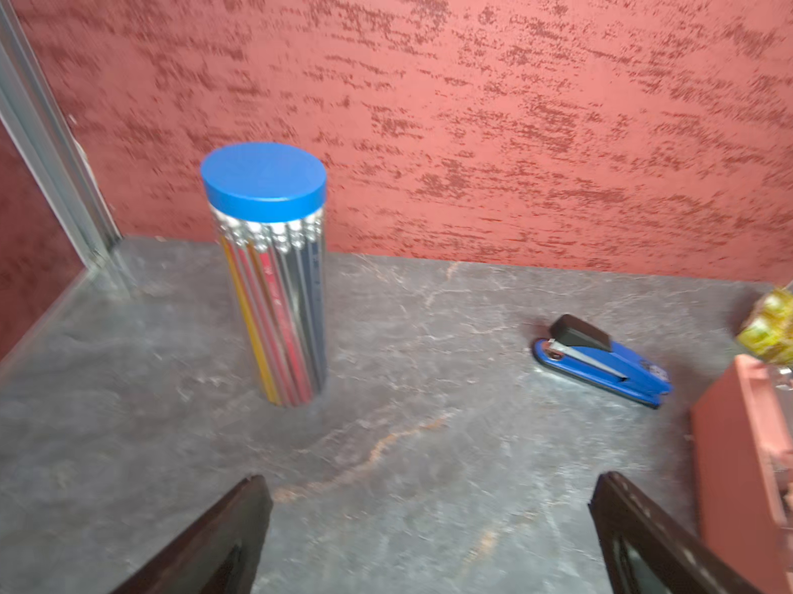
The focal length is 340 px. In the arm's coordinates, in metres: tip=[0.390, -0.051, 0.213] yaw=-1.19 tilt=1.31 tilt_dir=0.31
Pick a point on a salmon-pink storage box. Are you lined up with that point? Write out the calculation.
Salmon-pink storage box: at (741, 433)
Spot straight below the gripper: below the picture
Offset right in the picture ≈ 0.326 m
Offset up in the picture ≈ 0.114 m
Picture right, in the arm's axes = (cos(yaw), sin(yaw)) = (cos(-1.19), sin(-1.19)) = (0.372, -0.928)
Picture up, in the arm's axes = (-sin(yaw), cos(yaw)) = (0.928, 0.372)
Move = offset right × picture right + offset up × picture up = 0.326 × (0.372, -0.928) + 0.114 × (0.928, 0.372) = (0.227, -0.260) m
New position = tip + move = (0.390, -0.051) + (0.227, -0.260) = (0.617, -0.311) m
Length of the move = √(0.227² + (-0.260)²) = 0.345 m
Lined up (within 0.02 m)? 0.345 ≥ 0.02, so no
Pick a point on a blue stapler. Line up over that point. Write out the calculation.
Blue stapler: at (580, 352)
Spot straight below the gripper: below the picture
Offset right in the picture ≈ 0.219 m
Offset up in the picture ≈ 0.216 m
Picture right, in the arm's axes = (cos(yaw), sin(yaw)) = (cos(-1.19), sin(-1.19)) = (0.372, -0.928)
Picture up, in the arm's axes = (-sin(yaw), cos(yaw)) = (0.928, 0.372)
Move = offset right × picture right + offset up × picture up = 0.219 × (0.372, -0.928) + 0.216 × (0.928, 0.372) = (0.282, -0.123) m
New position = tip + move = (0.390, -0.051) + (0.282, -0.123) = (0.672, -0.174) m
Length of the move = √(0.282² + (-0.123)²) = 0.308 m
Already lined up (within 0.02 m)? 0.308 ≥ 0.02, so no
